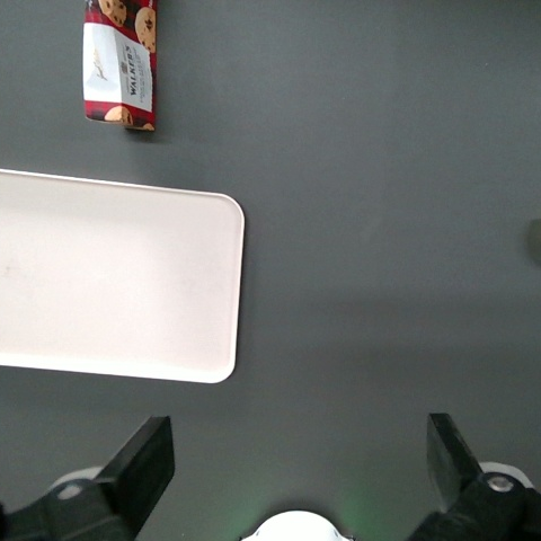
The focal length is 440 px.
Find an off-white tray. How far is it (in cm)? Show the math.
Position in the image: (96, 276)
Edges: (91, 372), (107, 182)
Size in the image = √((107 - 91)² + (372 - 182)²) = 191 px
Actual size ≈ 26.7 cm
Distance from the camera = focal length × actual size / size in the image = 440 × 26.7 / 191 = 61.5 cm
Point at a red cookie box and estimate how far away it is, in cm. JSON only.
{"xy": [118, 28], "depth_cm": 45.8}
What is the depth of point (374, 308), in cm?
61.5
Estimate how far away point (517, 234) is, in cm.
59.0
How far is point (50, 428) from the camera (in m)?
0.637
